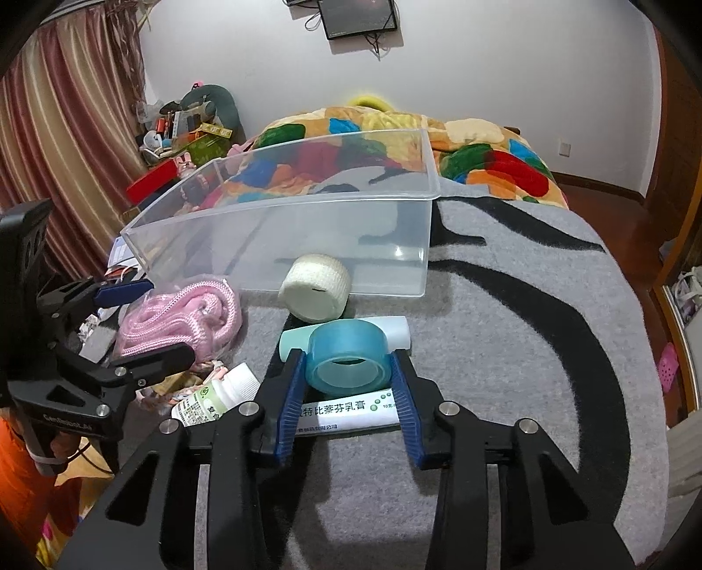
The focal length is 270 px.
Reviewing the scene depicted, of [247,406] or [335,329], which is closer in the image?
[247,406]

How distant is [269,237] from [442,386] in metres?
0.126

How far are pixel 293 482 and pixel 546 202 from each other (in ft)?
1.967

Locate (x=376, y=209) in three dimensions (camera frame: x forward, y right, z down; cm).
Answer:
(12.8, 1.5, -4.0)

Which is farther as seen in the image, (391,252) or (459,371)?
(391,252)

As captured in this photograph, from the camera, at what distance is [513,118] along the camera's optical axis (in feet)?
3.785

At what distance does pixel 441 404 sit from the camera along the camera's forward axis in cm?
7.5

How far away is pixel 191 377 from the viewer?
5.43 inches

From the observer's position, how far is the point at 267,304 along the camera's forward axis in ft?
0.611

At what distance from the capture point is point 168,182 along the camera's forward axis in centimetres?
101.2

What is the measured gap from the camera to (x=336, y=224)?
0.457 feet

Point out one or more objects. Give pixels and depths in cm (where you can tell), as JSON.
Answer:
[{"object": "blue tape roll", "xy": [349, 362]}, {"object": "white bandage roll", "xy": [316, 292], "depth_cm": 14.5}, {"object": "ointment tube", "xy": [347, 415], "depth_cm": 10.9}, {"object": "clear plastic bin", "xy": [281, 228]}, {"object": "bagged pink rope", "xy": [180, 316]}, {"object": "grey-and-black blanket", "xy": [505, 351], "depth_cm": 12.6}]

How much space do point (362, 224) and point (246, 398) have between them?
0.103 m

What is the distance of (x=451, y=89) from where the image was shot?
1.150 m

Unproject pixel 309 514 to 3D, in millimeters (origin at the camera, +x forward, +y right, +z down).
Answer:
(87, -15, 96)

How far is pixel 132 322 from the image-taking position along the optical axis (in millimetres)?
162

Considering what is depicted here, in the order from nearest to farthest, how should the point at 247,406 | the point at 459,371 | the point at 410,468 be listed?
1. the point at 247,406
2. the point at 410,468
3. the point at 459,371

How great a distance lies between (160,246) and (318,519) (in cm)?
21.6
